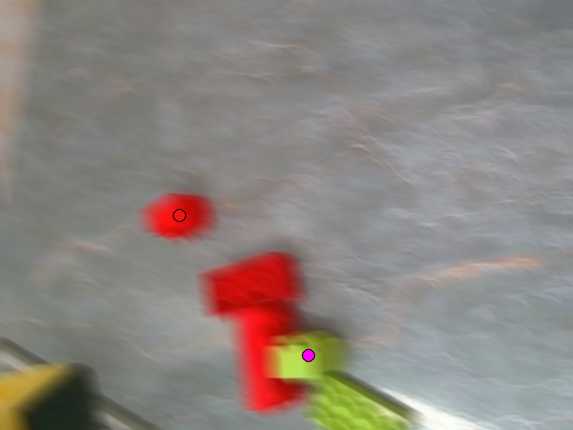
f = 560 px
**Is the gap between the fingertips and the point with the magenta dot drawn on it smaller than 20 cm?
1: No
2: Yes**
1

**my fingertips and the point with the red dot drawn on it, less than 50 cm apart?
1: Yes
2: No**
1

